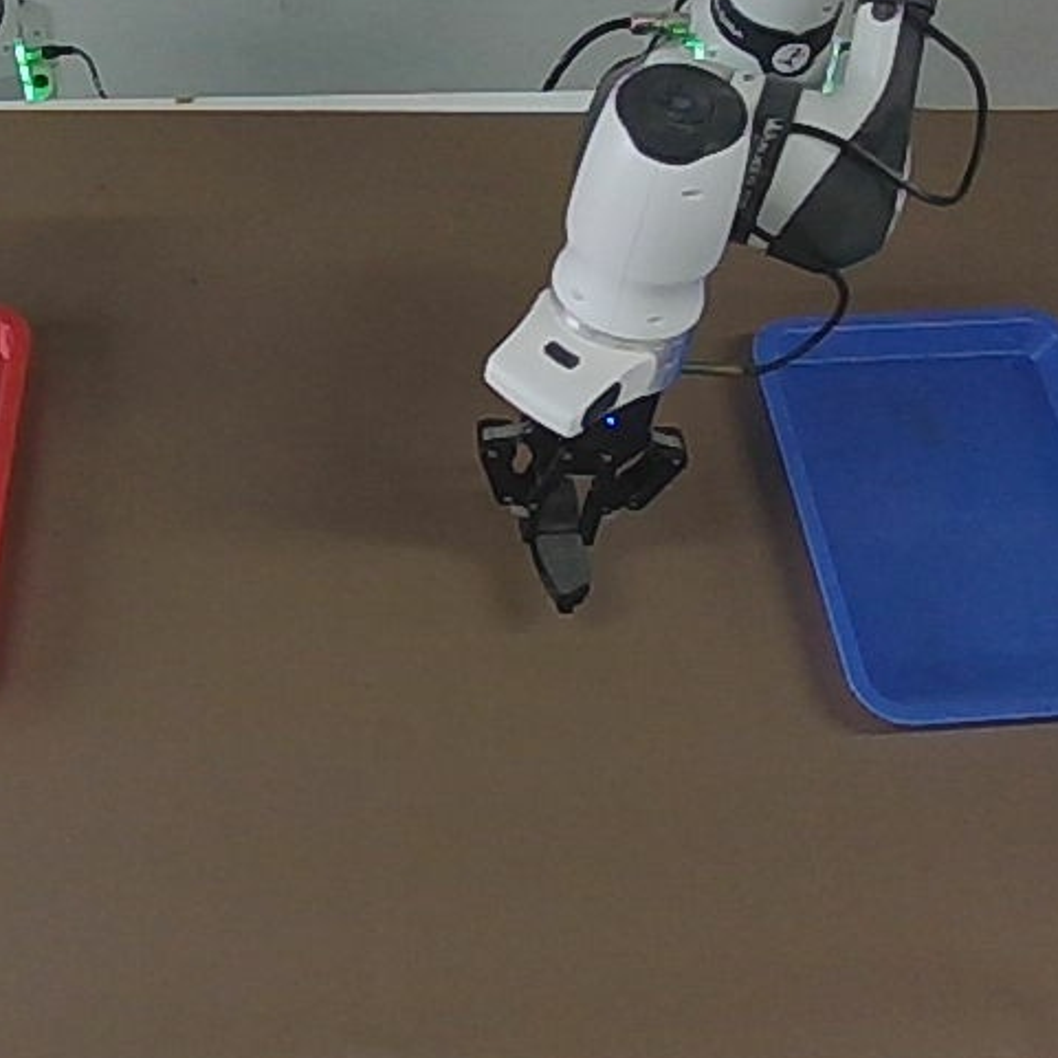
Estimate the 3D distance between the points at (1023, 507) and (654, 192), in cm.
51.4
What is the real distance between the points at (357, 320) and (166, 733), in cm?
37.1
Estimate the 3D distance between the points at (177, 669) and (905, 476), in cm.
56.2
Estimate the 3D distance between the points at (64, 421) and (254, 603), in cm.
21.6
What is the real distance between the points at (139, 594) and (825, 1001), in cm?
51.1
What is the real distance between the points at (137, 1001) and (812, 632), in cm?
51.0
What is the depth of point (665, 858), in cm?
86.0
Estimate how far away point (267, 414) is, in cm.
104.8
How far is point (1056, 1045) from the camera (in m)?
0.798
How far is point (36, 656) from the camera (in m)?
0.930
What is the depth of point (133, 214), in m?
1.169
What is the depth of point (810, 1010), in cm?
80.6
